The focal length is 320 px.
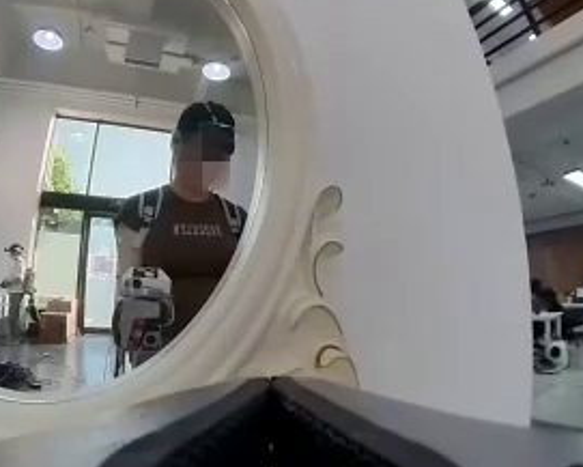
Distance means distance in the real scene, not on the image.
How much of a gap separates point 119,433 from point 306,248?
278 millimetres

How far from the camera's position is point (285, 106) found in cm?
34.5

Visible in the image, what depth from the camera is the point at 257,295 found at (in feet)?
0.971

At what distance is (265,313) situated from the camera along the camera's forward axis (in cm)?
29.9

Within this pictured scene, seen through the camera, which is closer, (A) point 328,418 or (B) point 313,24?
(A) point 328,418

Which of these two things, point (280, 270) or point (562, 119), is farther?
point (562, 119)

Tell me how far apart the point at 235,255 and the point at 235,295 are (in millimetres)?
40

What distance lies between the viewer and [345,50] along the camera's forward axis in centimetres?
49.8

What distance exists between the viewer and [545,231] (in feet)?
14.974

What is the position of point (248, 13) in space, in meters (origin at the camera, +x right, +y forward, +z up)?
(-0.051, 0.354, 0.276)

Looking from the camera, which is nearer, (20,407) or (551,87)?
(20,407)

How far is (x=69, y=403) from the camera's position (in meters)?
0.223

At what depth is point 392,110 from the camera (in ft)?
1.731

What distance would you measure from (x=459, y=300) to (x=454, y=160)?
268 mm

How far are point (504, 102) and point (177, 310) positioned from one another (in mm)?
3065

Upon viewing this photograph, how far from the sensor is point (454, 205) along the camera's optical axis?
567mm

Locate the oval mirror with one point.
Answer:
[78, 168]

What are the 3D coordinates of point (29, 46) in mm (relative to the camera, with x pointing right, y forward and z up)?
(-315, 283, 225)
